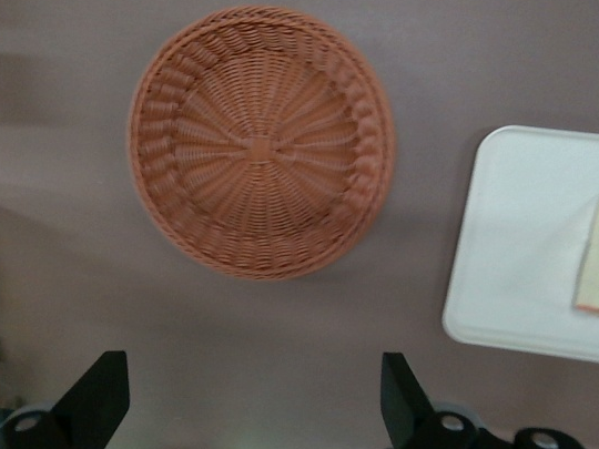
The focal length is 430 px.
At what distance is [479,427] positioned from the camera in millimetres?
109

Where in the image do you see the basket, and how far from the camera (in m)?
(262, 142), 0.500 m

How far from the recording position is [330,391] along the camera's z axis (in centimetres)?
59.1

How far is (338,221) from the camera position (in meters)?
0.499

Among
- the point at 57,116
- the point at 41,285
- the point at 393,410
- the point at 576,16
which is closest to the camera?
the point at 393,410

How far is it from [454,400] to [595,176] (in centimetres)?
32.6

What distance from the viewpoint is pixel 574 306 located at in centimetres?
52.5

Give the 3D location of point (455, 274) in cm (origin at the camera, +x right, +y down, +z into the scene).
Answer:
(19.0, 6.1, 52.9)

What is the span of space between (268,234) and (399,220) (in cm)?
16.0

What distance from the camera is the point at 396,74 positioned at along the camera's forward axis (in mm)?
481

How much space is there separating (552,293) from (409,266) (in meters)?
0.173

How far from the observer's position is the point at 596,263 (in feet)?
1.669

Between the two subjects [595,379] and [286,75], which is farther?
[595,379]

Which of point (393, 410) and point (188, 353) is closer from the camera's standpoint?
point (393, 410)

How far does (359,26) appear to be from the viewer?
18.58 inches

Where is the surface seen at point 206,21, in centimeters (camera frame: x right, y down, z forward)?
(-9.4, -20.7, 43.2)

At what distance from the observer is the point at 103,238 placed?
569 millimetres

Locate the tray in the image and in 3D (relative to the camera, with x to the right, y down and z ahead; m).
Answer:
[515, 259], at (0.258, 0.042, 0.518)

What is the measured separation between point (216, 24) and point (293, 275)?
0.918 feet
